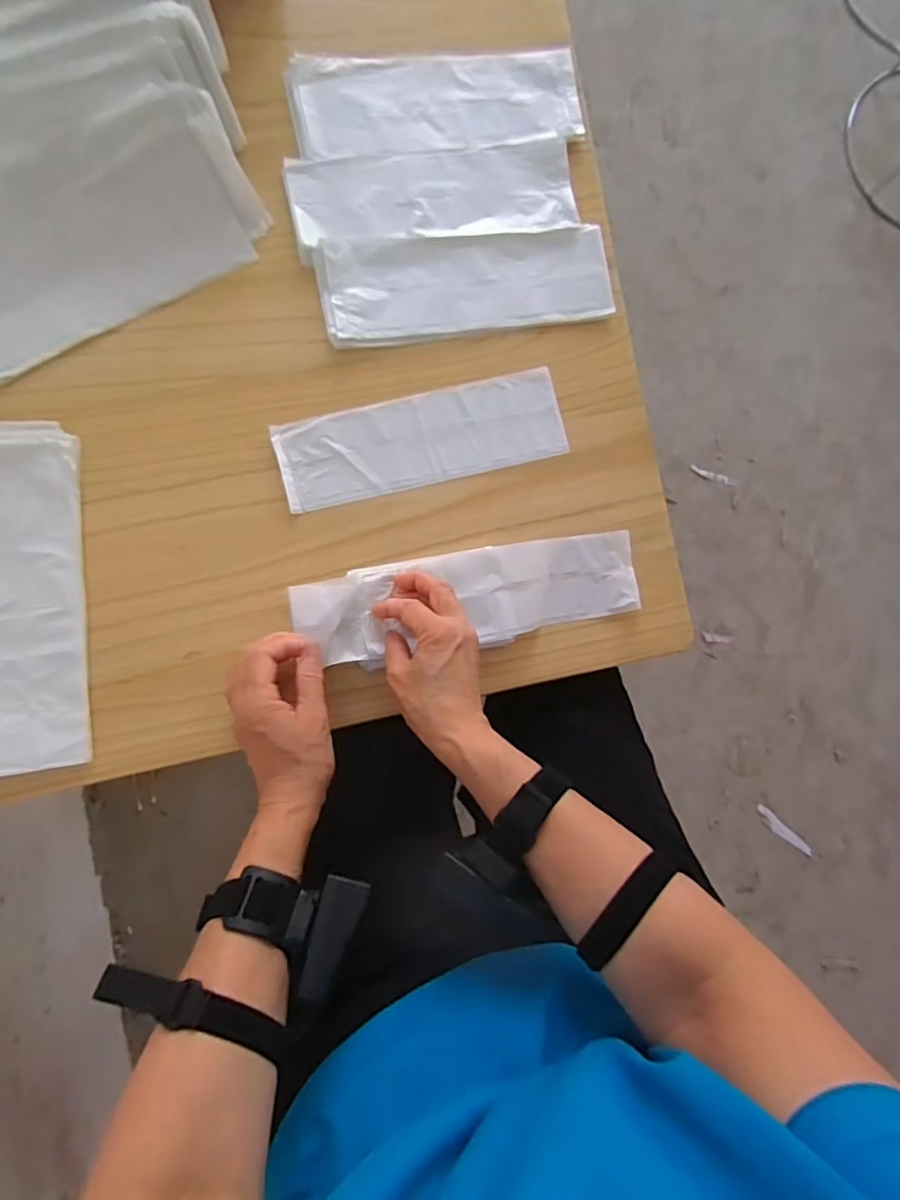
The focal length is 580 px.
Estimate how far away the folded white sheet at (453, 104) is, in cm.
50.7
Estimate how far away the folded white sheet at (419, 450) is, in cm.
50.2
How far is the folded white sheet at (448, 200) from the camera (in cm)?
50.5
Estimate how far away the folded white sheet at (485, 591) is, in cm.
48.3
